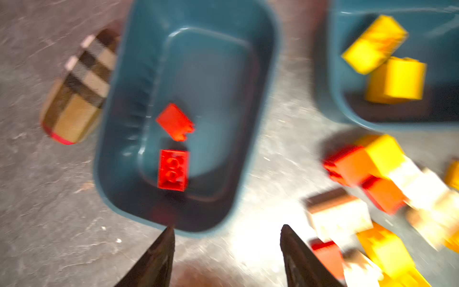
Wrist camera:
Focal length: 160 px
Would the yellow square brick at [385, 248] sit on the left once the photo is rotated through 180 degrees?
yes
For someone standing across from the camera and looking straight back at it, is the red lego at [172, 120] to the right or left of the yellow square brick at [385, 248]?
right
Rotate this image 180 degrees: would the red lego at [172, 120] then appear lower than the yellow square brick at [385, 248]?
yes
